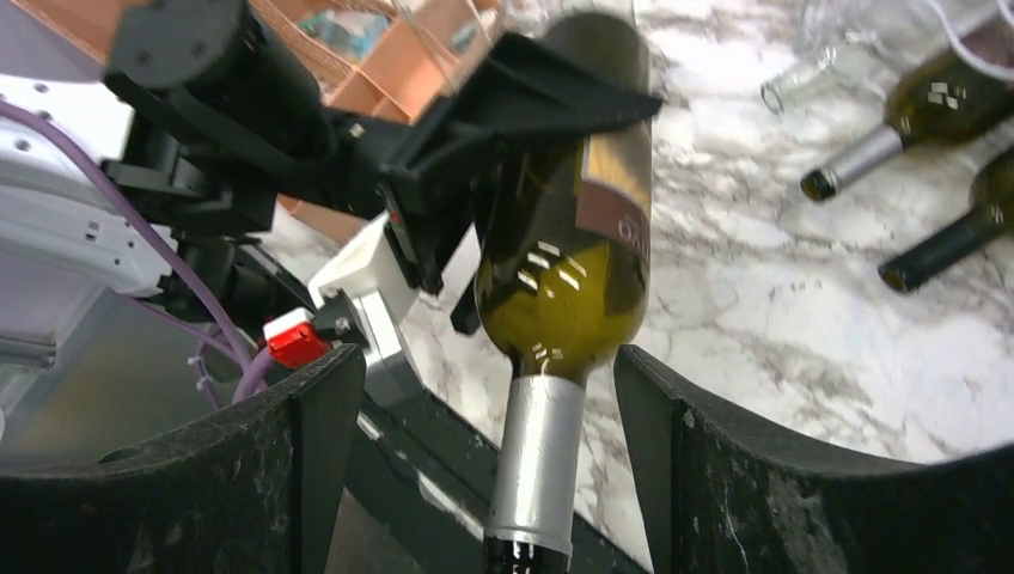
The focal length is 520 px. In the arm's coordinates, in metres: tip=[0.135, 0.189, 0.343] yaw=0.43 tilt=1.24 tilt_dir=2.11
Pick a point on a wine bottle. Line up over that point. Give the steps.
Wine bottle: at (948, 102)
Spot straight below the gripper: (533, 380)
Offset right in the image ≈ 0.262 m
Offset up in the image ≈ 0.222 m
Image right, in the arm's axes = (cos(yaw), sin(yaw)) = (cos(0.43), sin(0.43)) = (0.909, 0.417)
Image up, in the arm's axes = (-sin(yaw), cos(yaw)) = (-0.417, 0.909)
Move = offset right × image right + offset up × image up = 0.262 × (0.909, 0.417) + 0.222 × (-0.417, 0.909) = (0.146, 0.311) m
Target = tip + move = (0.135, 0.189) + (0.146, 0.311) = (0.281, 0.500) m
Distance to move = √(0.146² + 0.311²) = 0.344 m
Lined up before the move (within 0.02 m)? 0.344 ≥ 0.02, so no
